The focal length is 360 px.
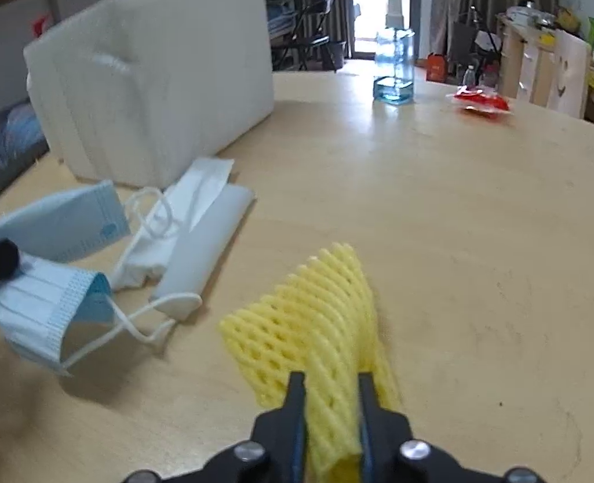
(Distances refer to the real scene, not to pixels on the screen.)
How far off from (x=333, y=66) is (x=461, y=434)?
11.099ft

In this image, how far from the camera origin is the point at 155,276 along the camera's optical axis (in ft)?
0.639

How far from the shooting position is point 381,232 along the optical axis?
205 mm

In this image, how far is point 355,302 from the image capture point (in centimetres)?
13.4

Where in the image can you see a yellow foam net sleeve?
(312,320)

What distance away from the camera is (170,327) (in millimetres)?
171

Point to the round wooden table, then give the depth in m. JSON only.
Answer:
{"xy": [503, 244], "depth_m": 0.187}

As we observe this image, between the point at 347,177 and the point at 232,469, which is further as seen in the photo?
the point at 347,177

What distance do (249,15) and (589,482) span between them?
40.0 cm

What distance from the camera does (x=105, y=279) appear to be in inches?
5.79

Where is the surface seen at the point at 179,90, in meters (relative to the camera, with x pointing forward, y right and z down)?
(0.243, -0.090, -0.117)

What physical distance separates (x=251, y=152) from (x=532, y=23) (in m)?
2.479

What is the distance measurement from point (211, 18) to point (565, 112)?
82.2cm

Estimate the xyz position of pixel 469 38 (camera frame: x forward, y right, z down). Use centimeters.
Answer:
(243.8, 140.6, -181.6)

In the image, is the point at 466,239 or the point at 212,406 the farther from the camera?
the point at 466,239

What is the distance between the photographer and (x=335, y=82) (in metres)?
0.439

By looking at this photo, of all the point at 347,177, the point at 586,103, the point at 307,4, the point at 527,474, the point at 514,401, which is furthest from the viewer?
the point at 307,4

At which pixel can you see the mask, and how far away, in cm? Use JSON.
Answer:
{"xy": [50, 302], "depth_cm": 12.8}

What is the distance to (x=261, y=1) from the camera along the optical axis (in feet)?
0.933

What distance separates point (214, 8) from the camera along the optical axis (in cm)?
23.9
